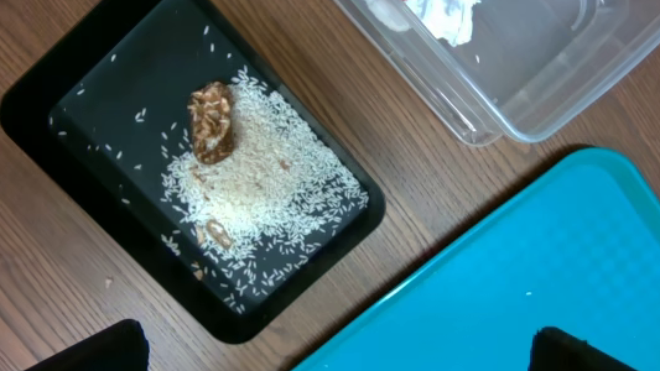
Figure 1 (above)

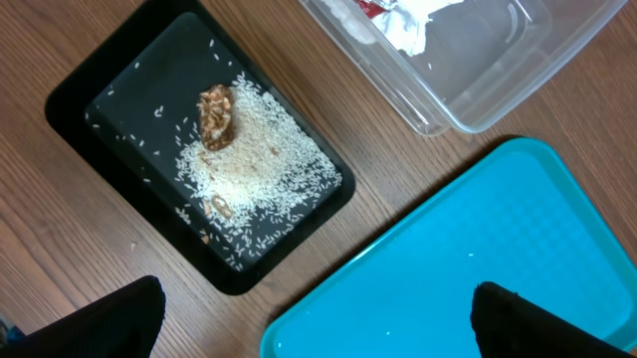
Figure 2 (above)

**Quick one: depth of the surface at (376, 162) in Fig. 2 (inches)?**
14.3 inches

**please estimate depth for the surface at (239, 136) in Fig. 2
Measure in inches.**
13.8 inches

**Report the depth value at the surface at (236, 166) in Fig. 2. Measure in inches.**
13.9 inches

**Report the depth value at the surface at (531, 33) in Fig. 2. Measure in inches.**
13.8 inches

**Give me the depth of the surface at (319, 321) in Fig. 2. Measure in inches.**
14.9 inches

